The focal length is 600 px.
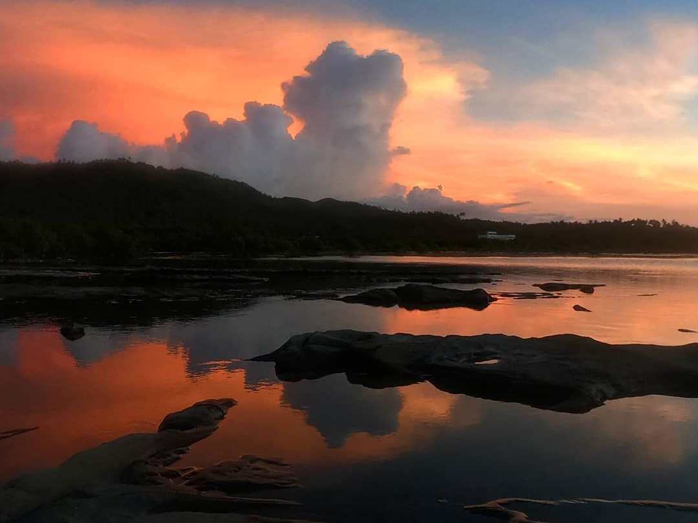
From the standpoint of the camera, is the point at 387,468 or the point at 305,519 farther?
the point at 387,468

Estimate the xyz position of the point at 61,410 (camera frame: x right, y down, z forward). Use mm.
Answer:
(-7189, 3734, 15003)

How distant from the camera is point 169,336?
2614 cm

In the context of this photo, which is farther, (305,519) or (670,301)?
(670,301)

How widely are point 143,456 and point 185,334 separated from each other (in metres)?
16.0

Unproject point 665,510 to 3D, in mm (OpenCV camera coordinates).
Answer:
(5234, 4126, 9934)

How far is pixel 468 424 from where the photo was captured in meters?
14.5

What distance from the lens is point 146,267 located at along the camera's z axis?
75.0m

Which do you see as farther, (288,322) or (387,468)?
(288,322)

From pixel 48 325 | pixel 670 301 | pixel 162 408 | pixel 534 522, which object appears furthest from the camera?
pixel 670 301

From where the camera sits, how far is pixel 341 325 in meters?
30.4

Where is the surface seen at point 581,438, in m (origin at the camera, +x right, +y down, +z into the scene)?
(5.23, 4.00, 13.54)

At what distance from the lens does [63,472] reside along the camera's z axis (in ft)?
33.7

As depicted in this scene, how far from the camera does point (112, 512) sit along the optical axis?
901 centimetres

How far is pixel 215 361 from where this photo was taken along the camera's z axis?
21127 mm

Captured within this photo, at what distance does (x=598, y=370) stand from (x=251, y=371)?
34.8 feet

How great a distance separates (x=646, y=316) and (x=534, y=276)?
35.2 meters

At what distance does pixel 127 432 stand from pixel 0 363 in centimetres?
998

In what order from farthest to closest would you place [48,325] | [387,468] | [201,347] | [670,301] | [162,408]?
[670,301] → [48,325] → [201,347] → [162,408] → [387,468]

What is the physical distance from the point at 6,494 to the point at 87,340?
16695mm

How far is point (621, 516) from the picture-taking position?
968cm

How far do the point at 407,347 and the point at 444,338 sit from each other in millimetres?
1437

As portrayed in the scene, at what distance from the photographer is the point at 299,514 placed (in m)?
9.48
